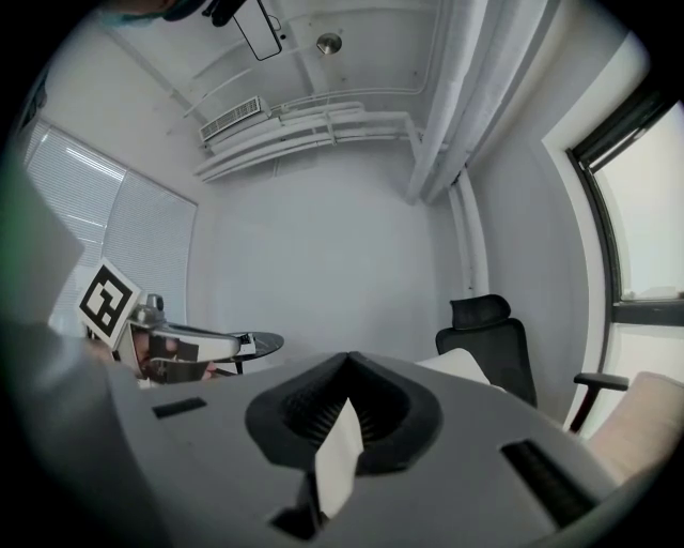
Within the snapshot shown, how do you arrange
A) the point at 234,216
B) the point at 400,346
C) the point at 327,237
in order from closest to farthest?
the point at 400,346, the point at 327,237, the point at 234,216

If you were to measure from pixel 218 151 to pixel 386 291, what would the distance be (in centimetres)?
268.9

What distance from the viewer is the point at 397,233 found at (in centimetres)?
157.4

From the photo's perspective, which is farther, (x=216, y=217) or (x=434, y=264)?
(x=216, y=217)

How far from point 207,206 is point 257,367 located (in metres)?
2.417

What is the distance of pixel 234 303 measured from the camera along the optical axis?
1789 millimetres

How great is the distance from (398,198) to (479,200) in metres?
0.807

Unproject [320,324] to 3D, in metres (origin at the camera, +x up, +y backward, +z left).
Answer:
(-0.545, -1.592, 0.262)

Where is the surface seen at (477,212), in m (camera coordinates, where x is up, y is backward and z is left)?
(0.434, -0.954, -0.965)

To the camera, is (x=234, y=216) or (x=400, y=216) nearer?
(x=400, y=216)

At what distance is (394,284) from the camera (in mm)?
1521

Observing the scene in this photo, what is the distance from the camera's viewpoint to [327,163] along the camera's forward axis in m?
1.810

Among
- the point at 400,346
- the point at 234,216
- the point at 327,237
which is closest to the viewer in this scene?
the point at 400,346

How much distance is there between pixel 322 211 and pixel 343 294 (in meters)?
0.947

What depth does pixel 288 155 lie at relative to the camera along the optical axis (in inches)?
76.68

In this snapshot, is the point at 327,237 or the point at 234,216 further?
the point at 234,216

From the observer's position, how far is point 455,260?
144.4 cm

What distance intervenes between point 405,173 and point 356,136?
0.697 meters

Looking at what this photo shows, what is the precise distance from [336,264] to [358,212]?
24.08 inches

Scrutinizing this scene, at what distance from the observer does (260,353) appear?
0.974 metres

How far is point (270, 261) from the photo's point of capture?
176.5cm

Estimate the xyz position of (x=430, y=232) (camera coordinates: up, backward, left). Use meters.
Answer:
(0.396, -1.520, -0.864)

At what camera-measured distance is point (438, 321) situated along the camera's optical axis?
1407 millimetres
